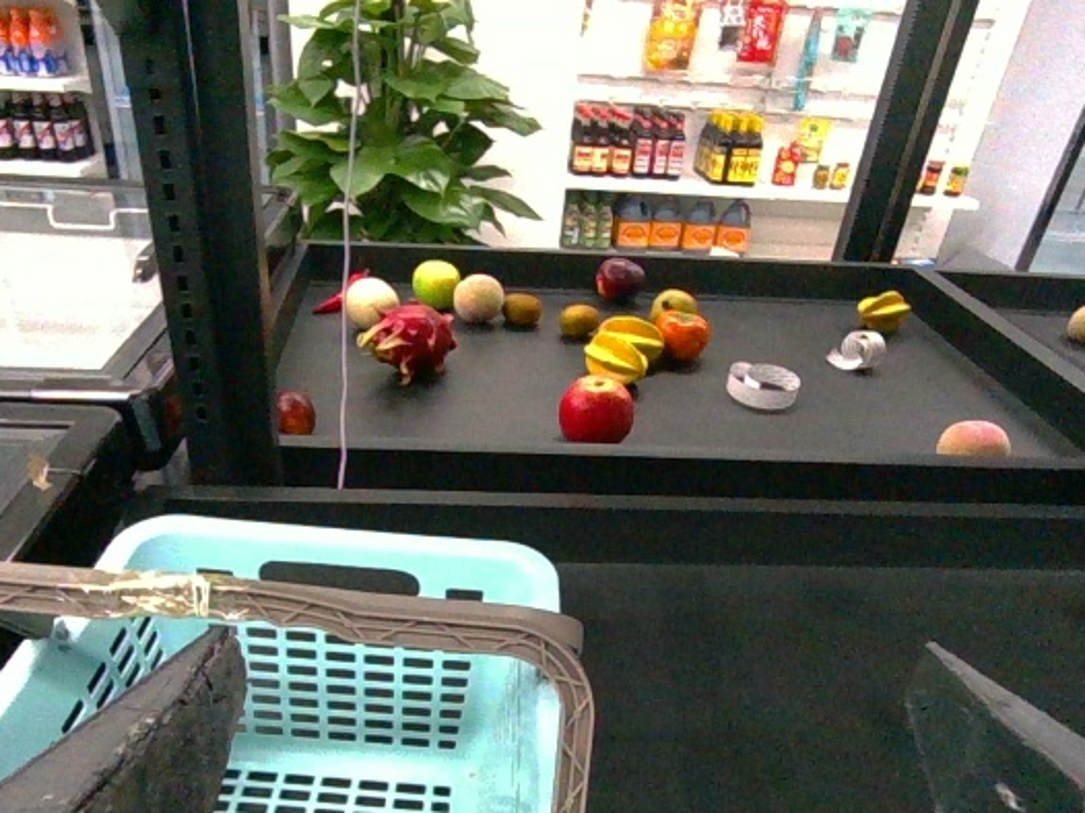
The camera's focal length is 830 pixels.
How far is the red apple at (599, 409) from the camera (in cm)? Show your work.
Real size ≈ 9.1 cm
Opposite edges: (560, 409), (632, 409)
Size in the image = 632 − 560 = 72 px
Depth = focal length × real size ÷ size in the image = 830 × 9.1 ÷ 72 = 104.9 cm
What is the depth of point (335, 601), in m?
0.314
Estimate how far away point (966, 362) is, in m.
1.380
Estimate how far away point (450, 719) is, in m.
0.604
